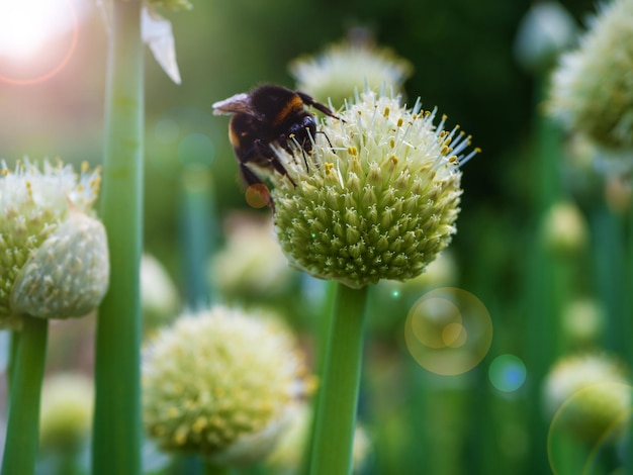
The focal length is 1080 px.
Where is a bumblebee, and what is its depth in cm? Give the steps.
Position in the image: (269, 126)
Edges: (232, 144), (322, 104)
Span in pixels = sqrt((322 - 232)^2 + (144 - 104)^2) = 98 px
Physical span: about 2.0 cm
Depth = focal length * physical span / span in pixels = 1080 * 2.0 / 98 = 22.0 cm
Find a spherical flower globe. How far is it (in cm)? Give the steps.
Position in the image: (372, 193)
Edges: (291, 264), (457, 126)
Span in pixels = sqrt((457 - 291)^2 + (264 - 126)^2) = 216 px
Physical span: about 3.9 cm
Depth = focal length * physical span / span in pixels = 1080 * 3.9 / 216 = 19.5 cm
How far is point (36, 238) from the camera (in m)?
0.205
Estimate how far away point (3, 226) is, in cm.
20.2
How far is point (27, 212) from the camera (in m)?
0.205
